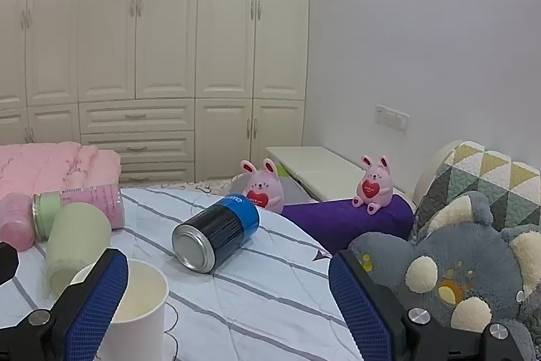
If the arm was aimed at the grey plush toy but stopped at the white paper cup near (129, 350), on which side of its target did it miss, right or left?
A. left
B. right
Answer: A
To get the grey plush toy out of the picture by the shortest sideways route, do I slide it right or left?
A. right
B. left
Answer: A
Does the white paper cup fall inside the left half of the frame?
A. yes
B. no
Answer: A
